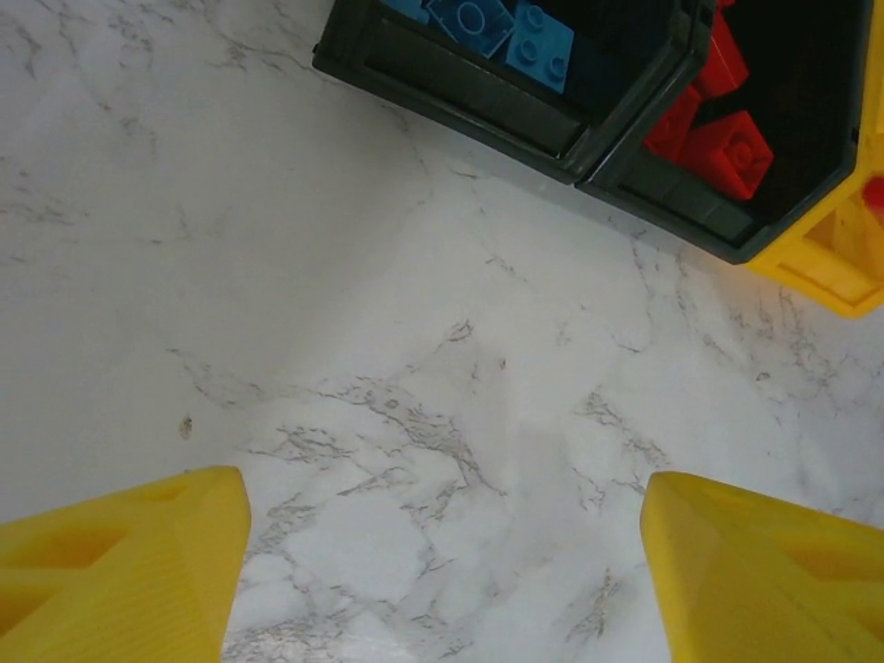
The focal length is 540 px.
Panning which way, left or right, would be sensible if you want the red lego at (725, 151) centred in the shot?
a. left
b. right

b

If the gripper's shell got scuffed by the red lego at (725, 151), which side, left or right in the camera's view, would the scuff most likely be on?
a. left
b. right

b

